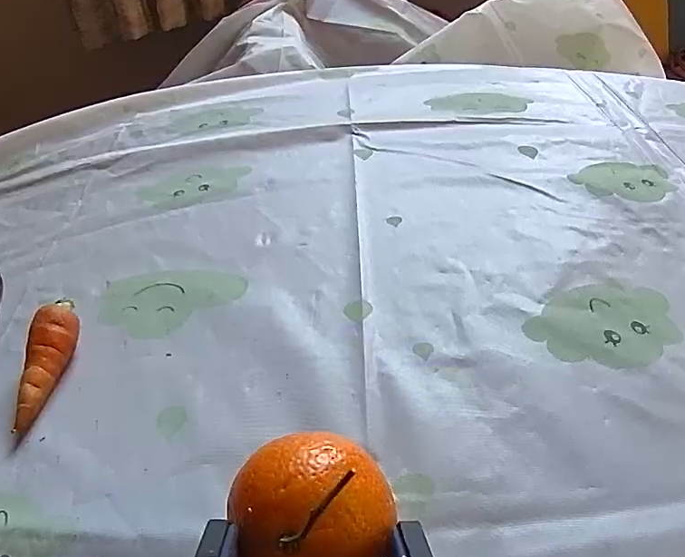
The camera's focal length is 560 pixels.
What's the range from the camera to the orange (cm)? A rough figure will do. -> Approximately 11 cm.
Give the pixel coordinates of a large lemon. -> Not in the image.
Can you see whether the surface at (557, 331) or the surface at (217, 554) is farther from the camera? -> The surface at (557, 331).
How far apart are the surface at (274, 6) and the surface at (52, 157) in real space, point to point (cm)? A rough figure will do. -> Approximately 43 cm.
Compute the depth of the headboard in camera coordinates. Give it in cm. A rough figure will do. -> No headboard in view.
